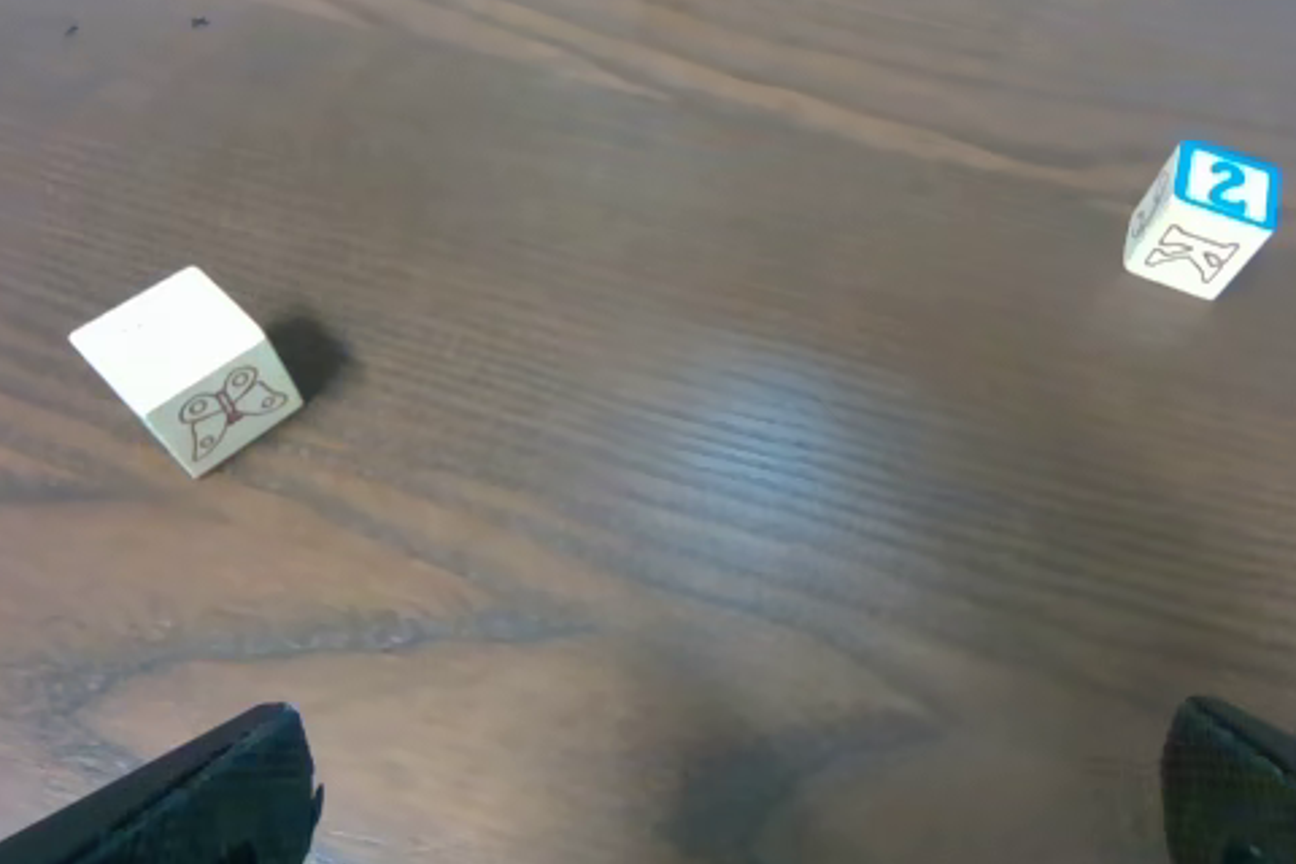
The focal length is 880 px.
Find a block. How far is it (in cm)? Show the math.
Position in the image: (182, 357)
Opposite edges: (137, 294), (243, 447)
Apparent size = √((243 - 137)² + (447 - 294)²) = 186 px
Actual size ≈ 4.1 cm
Depth = focal length · actual size / apparent size = 880 · 4.1 / 186 = 19.4 cm
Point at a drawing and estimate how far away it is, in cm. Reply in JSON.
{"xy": [211, 411], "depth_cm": 19.7}
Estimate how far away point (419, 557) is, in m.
0.202
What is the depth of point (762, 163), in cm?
28.0
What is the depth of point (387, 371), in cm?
22.7
